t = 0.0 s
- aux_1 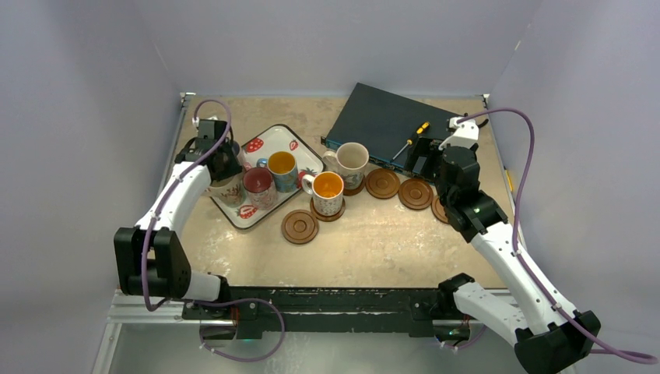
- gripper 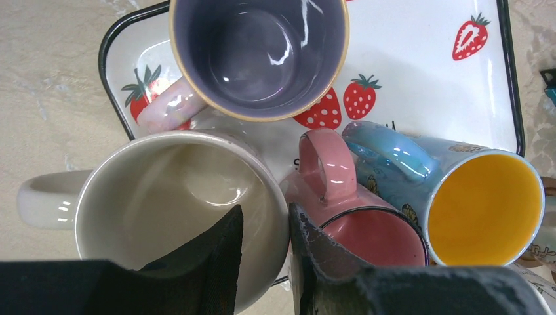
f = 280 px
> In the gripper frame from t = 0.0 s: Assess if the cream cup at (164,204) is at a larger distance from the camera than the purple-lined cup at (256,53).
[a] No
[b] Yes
a
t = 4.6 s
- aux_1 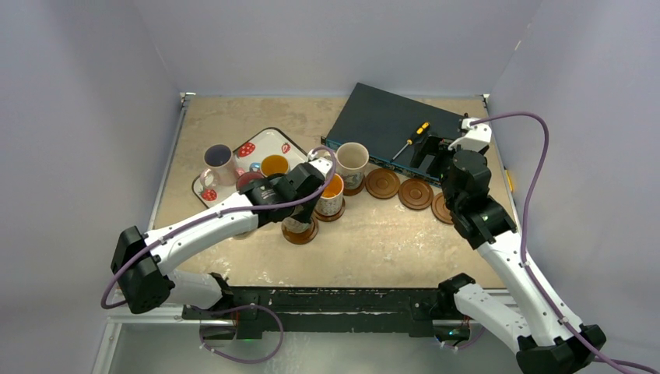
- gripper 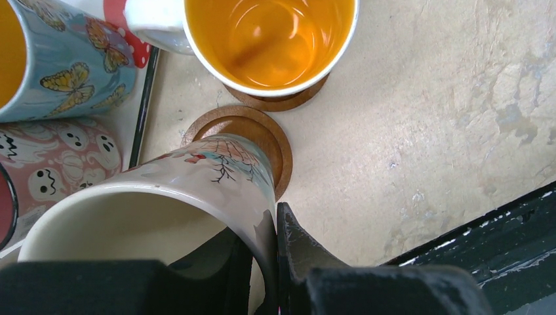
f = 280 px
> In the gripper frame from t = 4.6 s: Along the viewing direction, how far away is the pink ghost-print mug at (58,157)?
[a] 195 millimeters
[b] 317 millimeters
a
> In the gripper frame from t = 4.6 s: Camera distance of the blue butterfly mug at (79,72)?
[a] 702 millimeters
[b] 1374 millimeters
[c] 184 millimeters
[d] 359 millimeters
c
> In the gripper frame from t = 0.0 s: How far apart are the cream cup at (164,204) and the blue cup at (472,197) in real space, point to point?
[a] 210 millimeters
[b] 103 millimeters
a
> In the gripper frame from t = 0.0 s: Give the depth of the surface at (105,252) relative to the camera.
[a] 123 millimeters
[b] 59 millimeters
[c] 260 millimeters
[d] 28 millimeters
a
